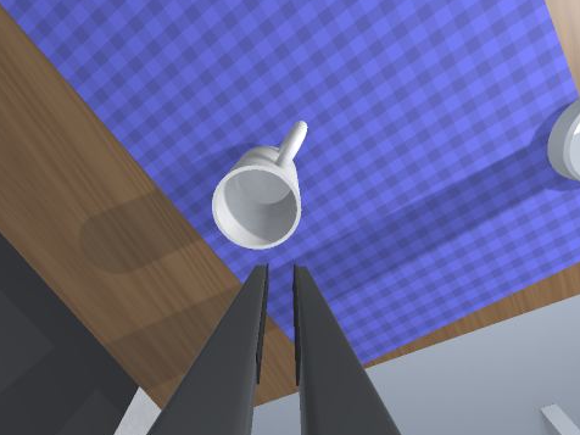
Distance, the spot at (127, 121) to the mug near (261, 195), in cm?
15.6
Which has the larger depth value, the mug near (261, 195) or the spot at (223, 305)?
spot at (223, 305)
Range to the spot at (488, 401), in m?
1.754
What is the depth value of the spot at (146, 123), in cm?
27.1
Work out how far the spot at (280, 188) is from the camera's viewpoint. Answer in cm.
29.6
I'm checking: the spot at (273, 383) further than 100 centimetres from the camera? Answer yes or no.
no
